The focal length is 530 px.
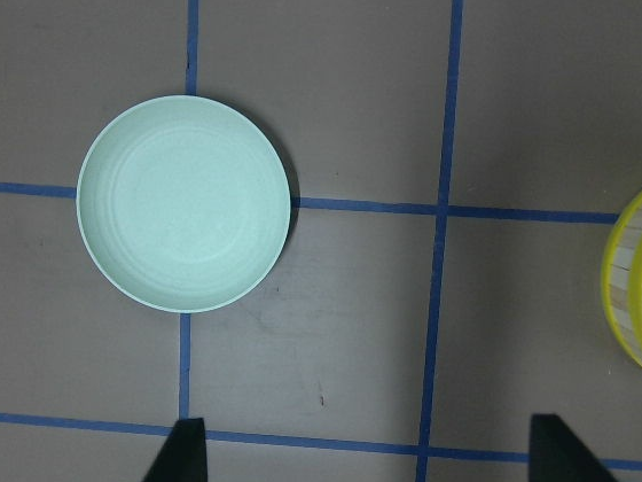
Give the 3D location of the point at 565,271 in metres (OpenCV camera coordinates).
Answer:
(0.231, 0.029, 0.498)

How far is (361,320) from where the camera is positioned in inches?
20.34

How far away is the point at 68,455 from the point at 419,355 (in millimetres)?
377

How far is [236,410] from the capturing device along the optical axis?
536mm

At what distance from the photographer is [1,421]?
21.80 inches

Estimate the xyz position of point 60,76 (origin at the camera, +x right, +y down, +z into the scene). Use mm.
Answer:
(-249, -157, 506)

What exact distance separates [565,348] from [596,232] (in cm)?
11.4

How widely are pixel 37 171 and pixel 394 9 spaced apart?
1.229 ft

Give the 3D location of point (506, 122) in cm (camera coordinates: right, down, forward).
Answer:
(17.0, -10.9, 48.6)

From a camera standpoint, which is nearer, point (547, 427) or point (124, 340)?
point (547, 427)

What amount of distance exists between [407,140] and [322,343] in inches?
8.34

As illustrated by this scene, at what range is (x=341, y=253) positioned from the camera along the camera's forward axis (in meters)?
0.510

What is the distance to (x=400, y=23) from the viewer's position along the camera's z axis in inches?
18.93

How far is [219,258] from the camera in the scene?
20.21 inches

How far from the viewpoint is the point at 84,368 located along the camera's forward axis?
0.541 meters

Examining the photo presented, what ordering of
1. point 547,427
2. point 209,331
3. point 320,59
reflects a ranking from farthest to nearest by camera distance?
1. point 209,331
2. point 320,59
3. point 547,427

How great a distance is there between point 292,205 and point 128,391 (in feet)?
0.831

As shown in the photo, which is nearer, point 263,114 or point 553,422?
point 553,422

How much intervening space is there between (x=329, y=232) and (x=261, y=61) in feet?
0.563

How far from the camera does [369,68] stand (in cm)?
48.7

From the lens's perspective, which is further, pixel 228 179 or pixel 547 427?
pixel 228 179

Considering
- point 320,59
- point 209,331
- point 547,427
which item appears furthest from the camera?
point 209,331

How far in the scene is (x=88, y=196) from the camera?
1.632 feet
